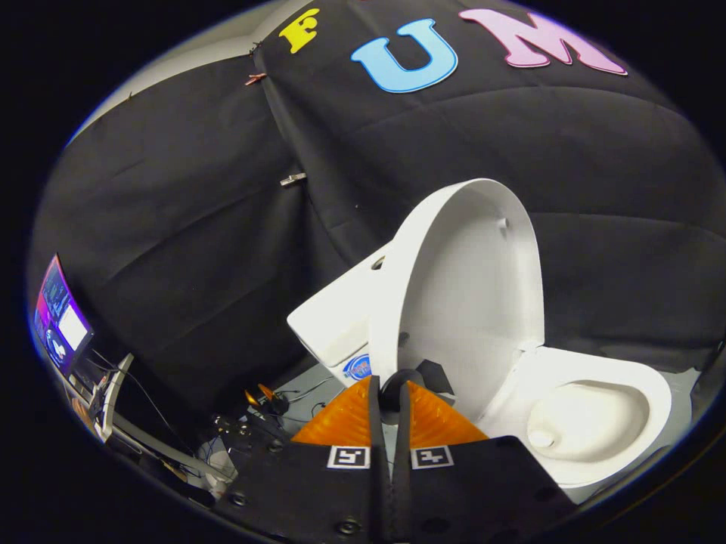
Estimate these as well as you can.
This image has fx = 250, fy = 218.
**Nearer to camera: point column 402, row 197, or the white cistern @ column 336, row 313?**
white cistern @ column 336, row 313

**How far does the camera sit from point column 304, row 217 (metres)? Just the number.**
1.05

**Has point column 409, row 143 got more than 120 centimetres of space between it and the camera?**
Nope.

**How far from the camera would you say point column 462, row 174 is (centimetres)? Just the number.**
60

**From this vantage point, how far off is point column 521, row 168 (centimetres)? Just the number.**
46

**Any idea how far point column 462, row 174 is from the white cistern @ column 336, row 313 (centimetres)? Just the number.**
57

